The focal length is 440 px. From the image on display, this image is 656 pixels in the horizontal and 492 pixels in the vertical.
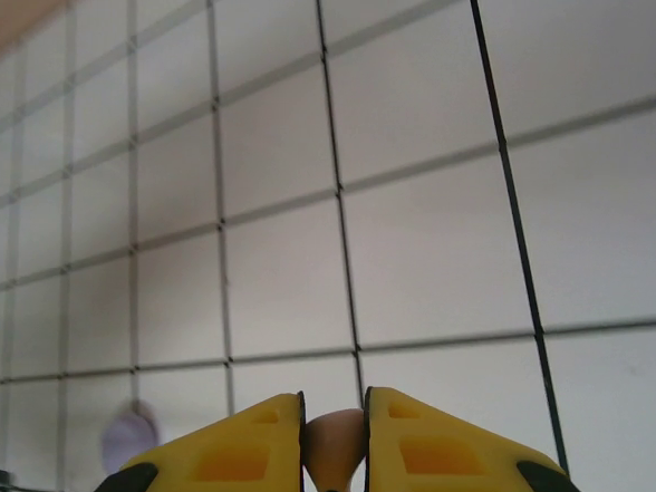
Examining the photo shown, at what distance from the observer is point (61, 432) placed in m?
0.39

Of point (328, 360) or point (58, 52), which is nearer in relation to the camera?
point (328, 360)

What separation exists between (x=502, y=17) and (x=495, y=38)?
1.2 centimetres

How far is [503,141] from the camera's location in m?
0.24

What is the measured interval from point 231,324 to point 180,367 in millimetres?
59

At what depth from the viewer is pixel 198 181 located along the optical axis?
348 millimetres

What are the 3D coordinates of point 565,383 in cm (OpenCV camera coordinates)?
(11.2, 6.5, 20.7)

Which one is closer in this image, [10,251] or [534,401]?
[534,401]

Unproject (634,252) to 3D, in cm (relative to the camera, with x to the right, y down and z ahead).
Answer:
(14.1, 0.3, 20.2)

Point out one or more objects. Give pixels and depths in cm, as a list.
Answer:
- pink bud (330, 440): 9.4 cm

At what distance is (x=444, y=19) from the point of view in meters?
0.27

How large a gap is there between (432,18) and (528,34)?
0.06m

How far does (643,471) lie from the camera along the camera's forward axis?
0.617ft

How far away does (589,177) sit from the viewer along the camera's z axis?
0.707 ft

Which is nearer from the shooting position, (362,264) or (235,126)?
(362,264)

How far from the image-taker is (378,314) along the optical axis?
25.8 centimetres

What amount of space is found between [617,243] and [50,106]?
21.20 inches

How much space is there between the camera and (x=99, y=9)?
0.46 meters
